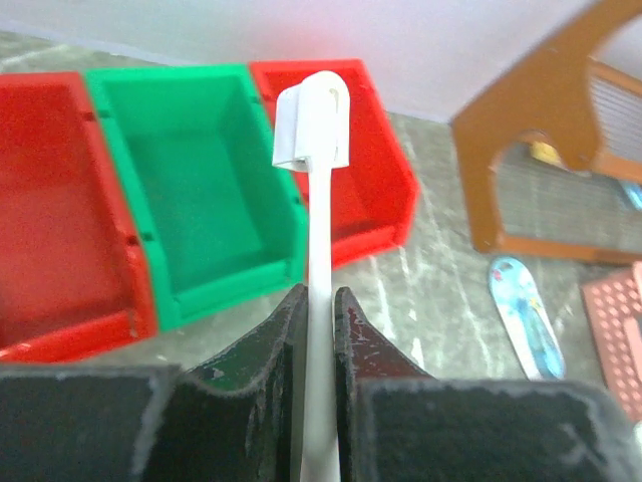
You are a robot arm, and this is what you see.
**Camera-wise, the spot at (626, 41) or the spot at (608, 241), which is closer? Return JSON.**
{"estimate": "spot at (626, 41)"}

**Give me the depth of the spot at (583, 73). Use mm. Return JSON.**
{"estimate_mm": 399}

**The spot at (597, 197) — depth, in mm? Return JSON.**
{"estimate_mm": 662}

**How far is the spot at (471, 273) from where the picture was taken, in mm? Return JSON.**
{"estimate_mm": 496}

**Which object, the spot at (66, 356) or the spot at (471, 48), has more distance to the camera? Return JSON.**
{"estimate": "spot at (471, 48)"}

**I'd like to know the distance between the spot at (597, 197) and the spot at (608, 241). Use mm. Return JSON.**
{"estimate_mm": 74}

